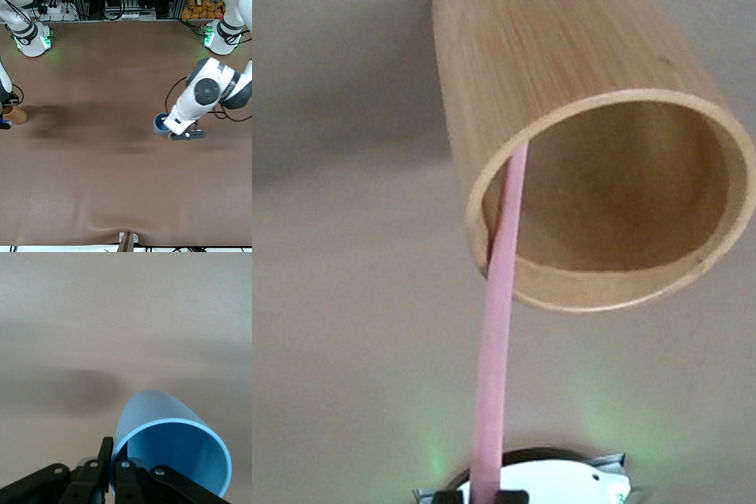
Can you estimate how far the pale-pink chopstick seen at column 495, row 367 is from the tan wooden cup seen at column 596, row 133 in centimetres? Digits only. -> 11.5
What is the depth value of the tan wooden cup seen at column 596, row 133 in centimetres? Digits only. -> 24.5
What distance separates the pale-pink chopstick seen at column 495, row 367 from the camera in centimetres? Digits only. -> 16.6
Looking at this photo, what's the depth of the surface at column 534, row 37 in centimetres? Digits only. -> 18.3
